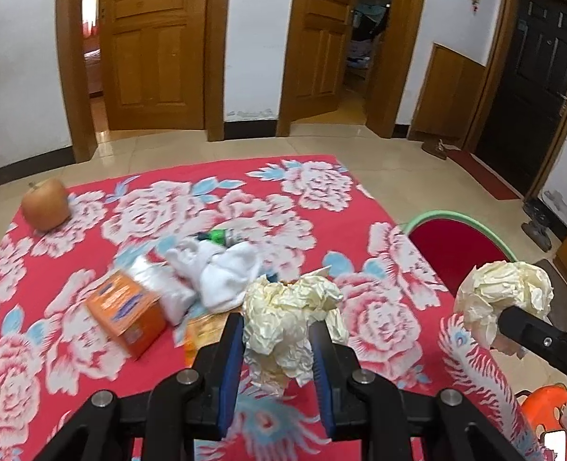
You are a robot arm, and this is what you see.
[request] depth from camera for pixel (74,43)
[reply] Pixel (74,43) sits about 105 cm away.
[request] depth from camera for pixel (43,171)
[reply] That's 139 cm.
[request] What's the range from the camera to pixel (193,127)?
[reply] Somewhere near 186 cm.
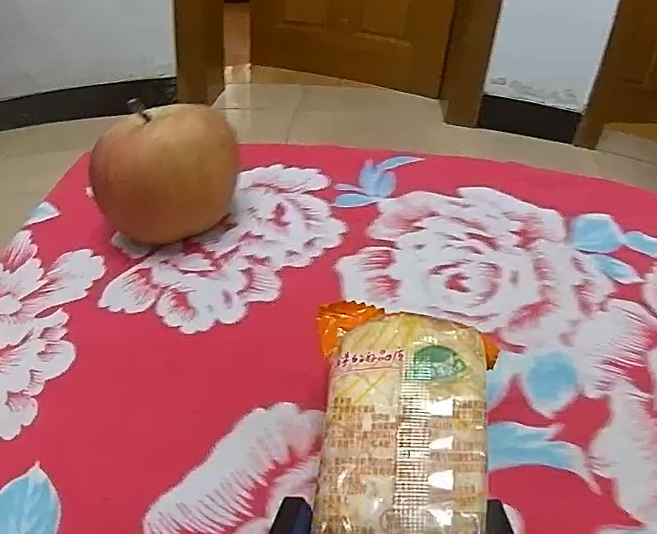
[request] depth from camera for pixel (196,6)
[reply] Pixel (196,6) sits about 148 cm away.
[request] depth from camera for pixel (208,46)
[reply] That's 165 cm.
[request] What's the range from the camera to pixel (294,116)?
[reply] Somewhere near 166 cm.
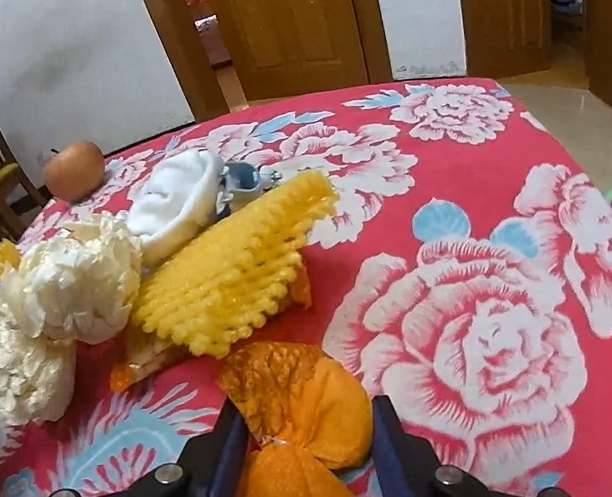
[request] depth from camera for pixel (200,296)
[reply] Pixel (200,296) sits about 11 cm away.
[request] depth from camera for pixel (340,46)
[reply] That's 169 cm.
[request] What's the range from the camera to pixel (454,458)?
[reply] Somewhere near 10 cm.
